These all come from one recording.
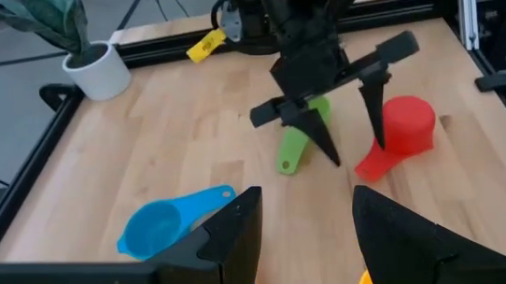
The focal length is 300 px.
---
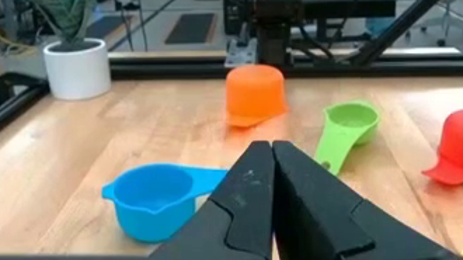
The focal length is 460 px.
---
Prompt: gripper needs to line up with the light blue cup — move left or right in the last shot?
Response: left

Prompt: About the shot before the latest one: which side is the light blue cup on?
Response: left

